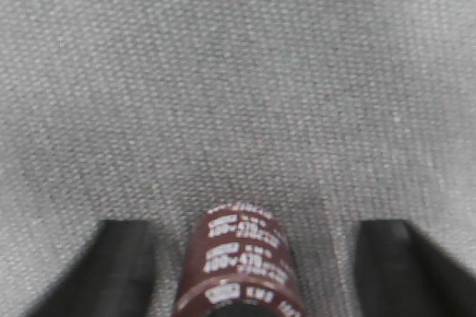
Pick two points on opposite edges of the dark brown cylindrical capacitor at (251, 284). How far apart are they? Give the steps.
True size ≈ 2.5 cm
Opposite edges: (179, 284), (297, 284)
Size in the image = 297 − 179 = 118 px
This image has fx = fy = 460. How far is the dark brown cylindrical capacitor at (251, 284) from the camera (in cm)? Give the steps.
Distance = focal length × true size ÷ size in the image = 460 × 2.5 ÷ 118 = 9.7 cm
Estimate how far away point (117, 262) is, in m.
0.094
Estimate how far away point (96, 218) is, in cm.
13.5
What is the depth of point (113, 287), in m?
0.087
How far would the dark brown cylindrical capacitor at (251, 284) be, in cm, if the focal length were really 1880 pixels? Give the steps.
Distance = focal length × true size ÷ size in the image = 1880 × 2.5 ÷ 118 = 39.8 cm
